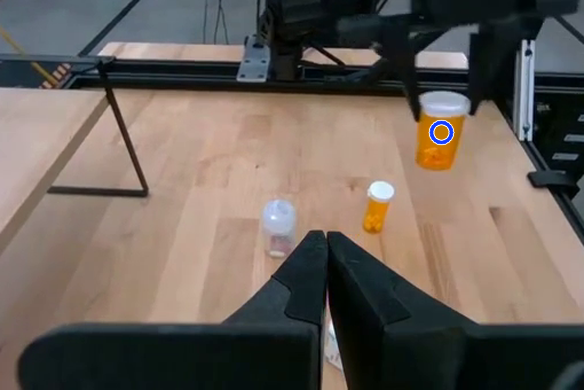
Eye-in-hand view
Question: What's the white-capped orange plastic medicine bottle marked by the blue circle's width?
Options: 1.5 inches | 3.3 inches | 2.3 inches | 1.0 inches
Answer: 1.5 inches

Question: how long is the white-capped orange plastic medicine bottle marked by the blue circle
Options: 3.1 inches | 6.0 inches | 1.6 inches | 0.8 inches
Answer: 3.1 inches

